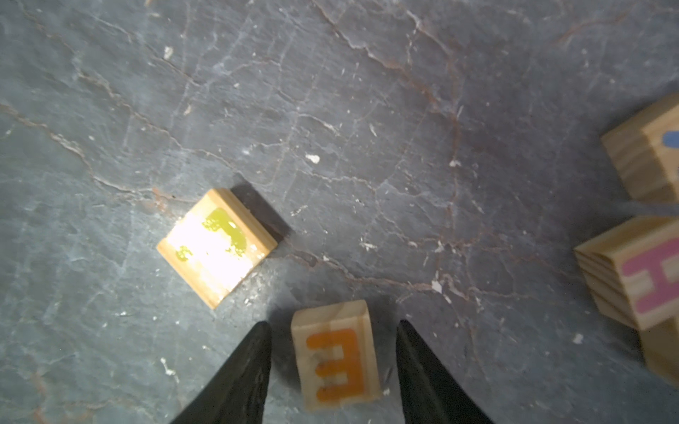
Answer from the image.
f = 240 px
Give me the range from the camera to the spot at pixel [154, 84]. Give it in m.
approx. 0.097 m

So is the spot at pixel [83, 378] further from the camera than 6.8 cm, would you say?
yep

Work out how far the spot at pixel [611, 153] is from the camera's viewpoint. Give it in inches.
approx. 3.8 in

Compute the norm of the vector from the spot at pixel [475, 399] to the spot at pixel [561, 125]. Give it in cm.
approx. 11.4 cm

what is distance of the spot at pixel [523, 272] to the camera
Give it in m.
approx. 0.100 m

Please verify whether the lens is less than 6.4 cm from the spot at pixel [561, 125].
nope

